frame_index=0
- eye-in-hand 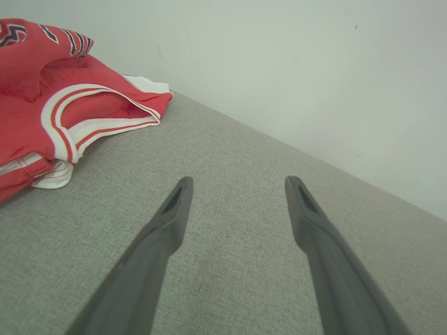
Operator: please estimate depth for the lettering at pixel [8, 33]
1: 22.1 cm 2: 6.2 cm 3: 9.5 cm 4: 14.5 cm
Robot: 1: 22.1 cm
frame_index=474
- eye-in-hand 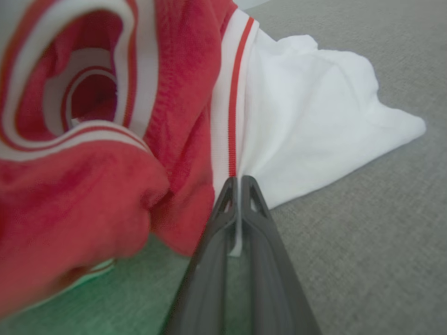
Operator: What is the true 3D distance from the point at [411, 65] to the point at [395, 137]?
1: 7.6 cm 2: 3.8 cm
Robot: 1: 7.6 cm
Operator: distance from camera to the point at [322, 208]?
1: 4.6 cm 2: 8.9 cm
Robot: 2: 8.9 cm
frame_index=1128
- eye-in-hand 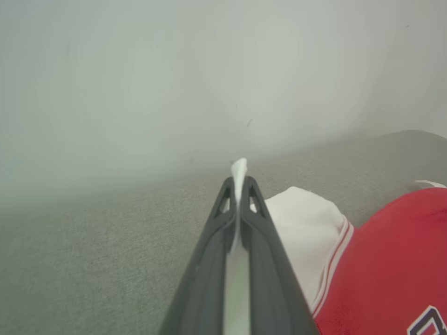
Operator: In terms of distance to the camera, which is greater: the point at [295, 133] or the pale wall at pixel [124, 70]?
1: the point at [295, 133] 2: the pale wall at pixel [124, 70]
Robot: 1: the point at [295, 133]
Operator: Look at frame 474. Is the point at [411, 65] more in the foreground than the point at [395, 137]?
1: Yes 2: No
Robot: 2: No
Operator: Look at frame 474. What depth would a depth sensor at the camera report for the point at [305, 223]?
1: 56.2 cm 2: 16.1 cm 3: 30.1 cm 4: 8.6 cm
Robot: 4: 8.6 cm
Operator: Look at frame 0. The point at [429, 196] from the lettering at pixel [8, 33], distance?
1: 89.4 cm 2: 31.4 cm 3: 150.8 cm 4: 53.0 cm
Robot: 1: 89.4 cm
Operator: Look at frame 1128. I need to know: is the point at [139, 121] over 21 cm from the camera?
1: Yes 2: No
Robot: 1: Yes
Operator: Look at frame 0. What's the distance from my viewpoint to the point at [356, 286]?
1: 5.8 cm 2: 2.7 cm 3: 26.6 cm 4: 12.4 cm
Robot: 1: 5.8 cm
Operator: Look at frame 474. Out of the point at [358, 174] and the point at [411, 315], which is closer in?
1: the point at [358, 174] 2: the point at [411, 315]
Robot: 2: the point at [411, 315]
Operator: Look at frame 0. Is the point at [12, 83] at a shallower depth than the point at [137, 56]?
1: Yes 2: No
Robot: 1: Yes
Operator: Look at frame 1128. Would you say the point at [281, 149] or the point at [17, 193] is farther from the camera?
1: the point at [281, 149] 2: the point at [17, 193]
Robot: 1: the point at [281, 149]
